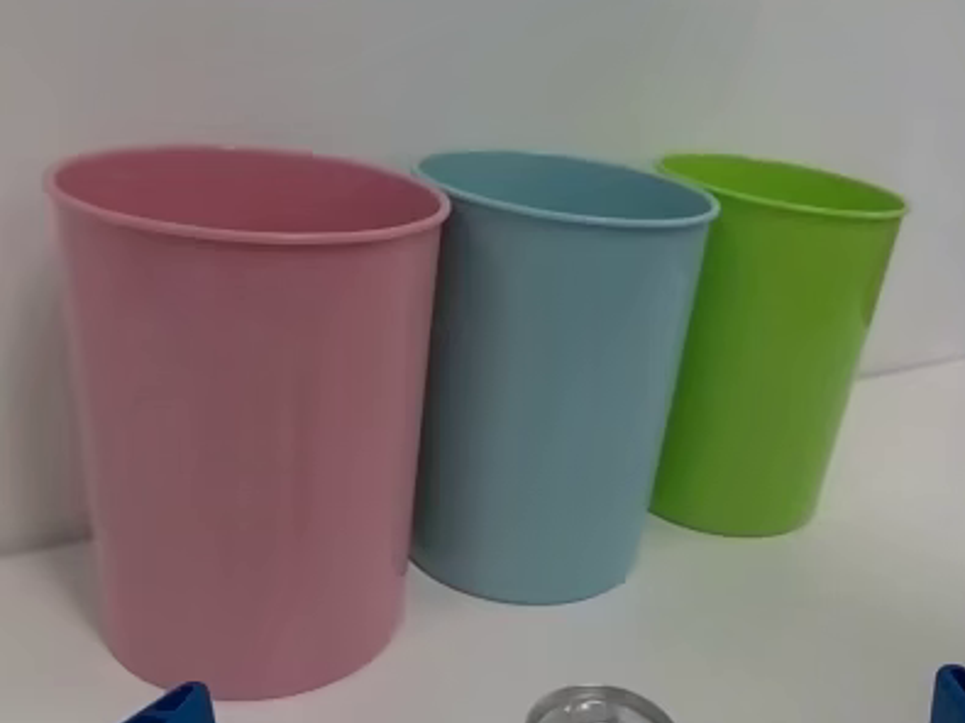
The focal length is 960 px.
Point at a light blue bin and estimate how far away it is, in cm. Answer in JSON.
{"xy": [560, 326], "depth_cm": 46.9}
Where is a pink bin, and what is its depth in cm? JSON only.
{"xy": [250, 382], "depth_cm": 37.8}
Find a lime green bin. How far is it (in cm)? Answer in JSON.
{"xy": [787, 289], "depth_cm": 56.8}
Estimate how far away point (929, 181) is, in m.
0.87
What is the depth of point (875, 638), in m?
0.56
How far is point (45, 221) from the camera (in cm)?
45.9
